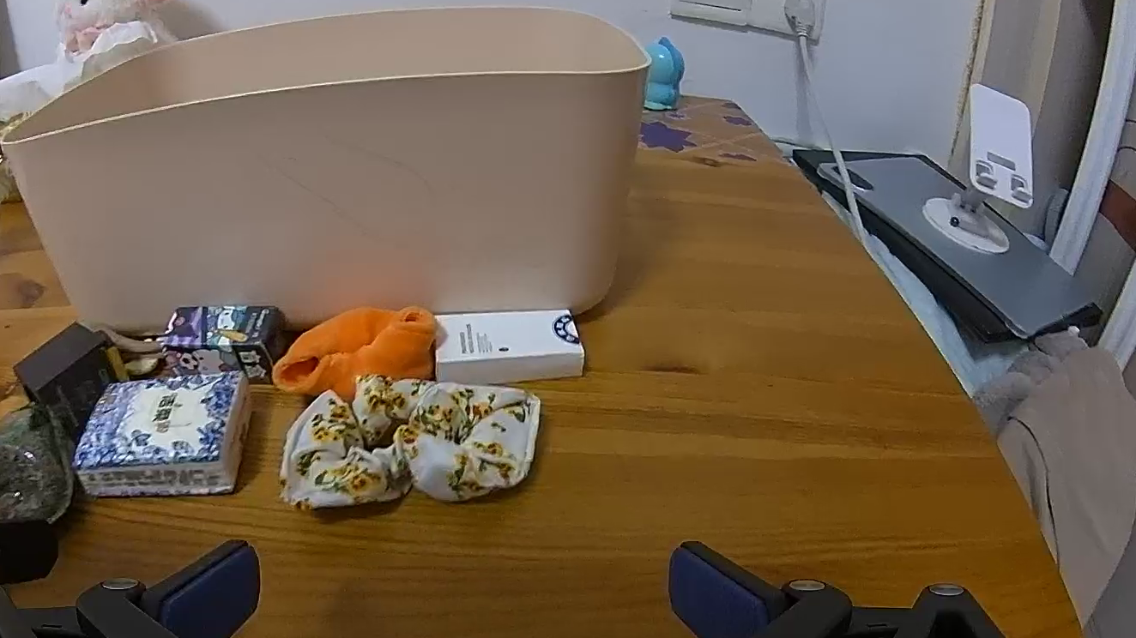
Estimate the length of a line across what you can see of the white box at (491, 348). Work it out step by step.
True size ~ 5.8 cm
Edges: (436, 350), (580, 345)
Size in the image = sqrt((580 - 436)**2 + (350 - 345)**2) = 144 px
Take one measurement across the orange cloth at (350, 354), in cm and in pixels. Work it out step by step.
True size ~ 6.6 cm
Edges: (273, 377), (435, 330)
Size in the image = sqrt((435 - 273)**2 + (377 - 330)**2) = 169 px
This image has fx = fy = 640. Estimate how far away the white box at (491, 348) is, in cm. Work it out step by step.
Distance from the camera = focal length * true size / size in the image = 640 * 5.8 / 144 = 25.8 cm
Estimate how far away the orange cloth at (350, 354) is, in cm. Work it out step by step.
Distance from the camera = focal length * true size / size in the image = 640 * 6.6 / 169 = 25.0 cm
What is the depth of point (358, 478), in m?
0.195
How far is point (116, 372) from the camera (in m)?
0.248
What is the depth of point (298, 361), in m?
0.240
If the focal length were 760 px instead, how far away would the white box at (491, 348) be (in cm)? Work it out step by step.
Distance from the camera = focal length * true size / size in the image = 760 * 5.8 / 144 = 30.6 cm
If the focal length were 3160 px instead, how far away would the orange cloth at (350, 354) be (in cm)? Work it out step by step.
Distance from the camera = focal length * true size / size in the image = 3160 * 6.6 / 169 = 123.4 cm
